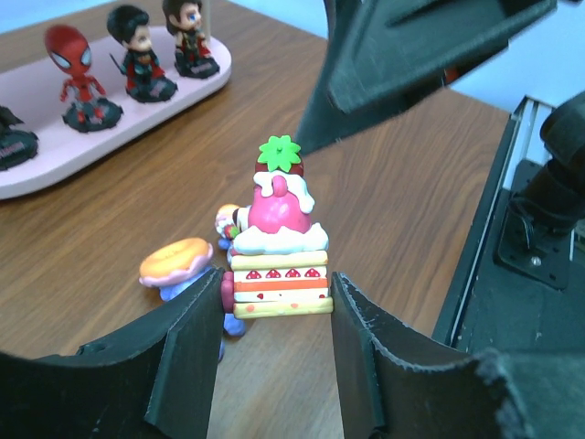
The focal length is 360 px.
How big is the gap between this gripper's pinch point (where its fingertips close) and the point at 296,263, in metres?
0.02

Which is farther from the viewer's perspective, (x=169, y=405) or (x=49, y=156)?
(x=49, y=156)

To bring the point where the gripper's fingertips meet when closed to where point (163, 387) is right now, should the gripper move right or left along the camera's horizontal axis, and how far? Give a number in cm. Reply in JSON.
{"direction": "left", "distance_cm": 2.0}

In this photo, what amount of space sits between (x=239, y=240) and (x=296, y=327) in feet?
0.60

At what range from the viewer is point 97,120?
374mm

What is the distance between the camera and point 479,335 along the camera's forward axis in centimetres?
31.0

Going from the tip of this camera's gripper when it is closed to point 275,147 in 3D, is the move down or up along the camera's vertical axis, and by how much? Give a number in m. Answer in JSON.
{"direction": "up", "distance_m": 0.055}

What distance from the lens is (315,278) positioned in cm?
13.1

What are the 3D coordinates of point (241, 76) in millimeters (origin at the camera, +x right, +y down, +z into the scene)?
(-85, -220, 534)

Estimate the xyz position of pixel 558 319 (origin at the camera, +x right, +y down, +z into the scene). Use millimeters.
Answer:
(240, 90, 325)

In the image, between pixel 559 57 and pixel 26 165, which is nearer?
pixel 26 165

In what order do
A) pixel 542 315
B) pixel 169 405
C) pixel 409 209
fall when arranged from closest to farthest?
1. pixel 169 405
2. pixel 542 315
3. pixel 409 209

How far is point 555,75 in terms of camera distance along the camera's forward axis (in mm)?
562

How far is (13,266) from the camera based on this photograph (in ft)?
0.97

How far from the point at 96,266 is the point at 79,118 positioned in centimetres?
16.8

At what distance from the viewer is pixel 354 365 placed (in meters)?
0.09

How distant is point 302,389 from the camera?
0.27 metres

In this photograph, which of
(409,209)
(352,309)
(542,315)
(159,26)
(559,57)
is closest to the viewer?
(352,309)

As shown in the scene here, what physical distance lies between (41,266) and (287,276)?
0.891 feet

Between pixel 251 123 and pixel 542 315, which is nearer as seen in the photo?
pixel 542 315

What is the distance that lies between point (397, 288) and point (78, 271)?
0.926ft

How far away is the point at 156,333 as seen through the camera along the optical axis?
0.273 feet

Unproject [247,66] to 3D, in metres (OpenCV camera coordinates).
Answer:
(-0.080, -0.244, 0.554)

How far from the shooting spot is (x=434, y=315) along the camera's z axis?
1.047ft

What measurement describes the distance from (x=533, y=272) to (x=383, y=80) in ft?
1.06

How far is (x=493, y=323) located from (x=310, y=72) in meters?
0.44

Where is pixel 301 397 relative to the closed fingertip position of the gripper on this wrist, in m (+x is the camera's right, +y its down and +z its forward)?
(0.010, 0.104, 0.113)
